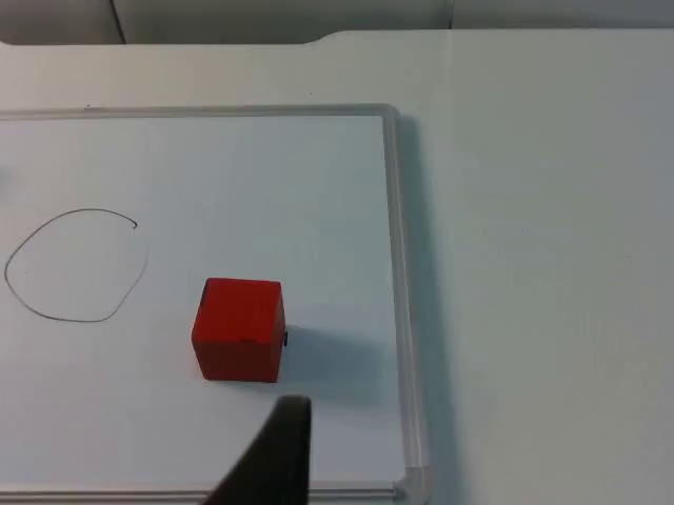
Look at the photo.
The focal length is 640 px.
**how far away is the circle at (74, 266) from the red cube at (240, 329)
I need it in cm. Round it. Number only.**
18

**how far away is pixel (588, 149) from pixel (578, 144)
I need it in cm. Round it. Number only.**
1

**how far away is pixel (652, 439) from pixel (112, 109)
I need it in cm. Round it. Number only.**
54

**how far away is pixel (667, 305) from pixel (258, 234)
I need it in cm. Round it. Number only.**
31

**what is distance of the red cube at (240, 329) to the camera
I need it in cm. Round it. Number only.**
39

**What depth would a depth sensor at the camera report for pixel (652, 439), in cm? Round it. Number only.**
40

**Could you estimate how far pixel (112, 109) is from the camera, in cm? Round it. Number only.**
63

